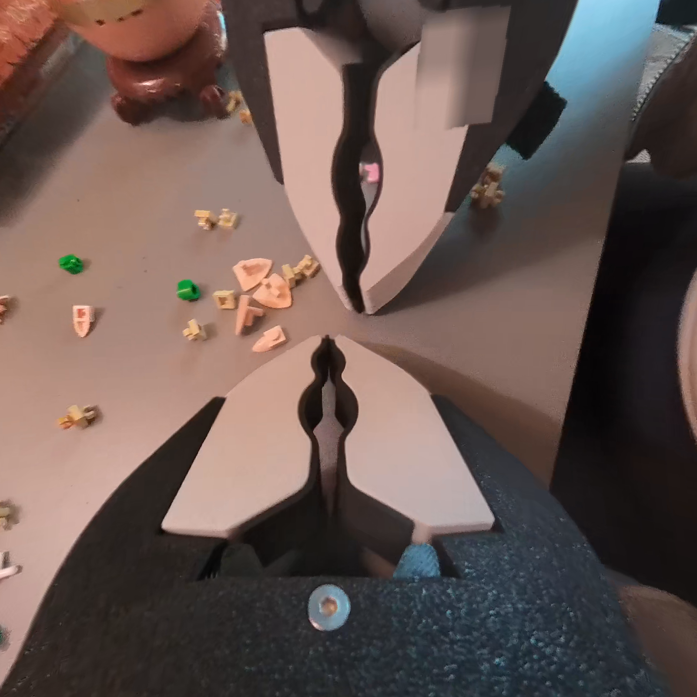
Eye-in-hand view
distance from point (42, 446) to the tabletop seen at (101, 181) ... 157 mm
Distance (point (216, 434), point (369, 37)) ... 126 mm
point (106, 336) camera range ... 170 mm
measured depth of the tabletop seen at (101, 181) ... 209 mm
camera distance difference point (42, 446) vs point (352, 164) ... 29 mm
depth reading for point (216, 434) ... 81 mm
